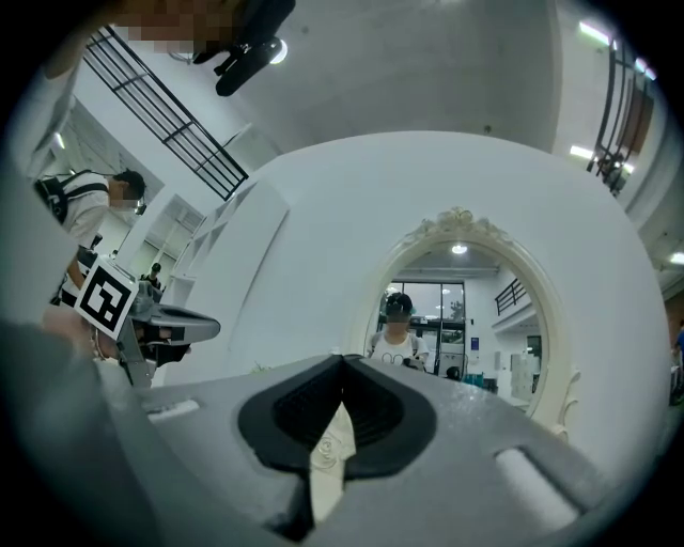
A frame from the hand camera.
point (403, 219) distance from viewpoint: 22 in
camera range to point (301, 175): 49 in
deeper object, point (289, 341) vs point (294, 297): Point (294, 297)
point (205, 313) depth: 21 in
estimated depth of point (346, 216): 27 in
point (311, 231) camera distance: 30 in
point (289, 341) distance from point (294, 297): 6 in
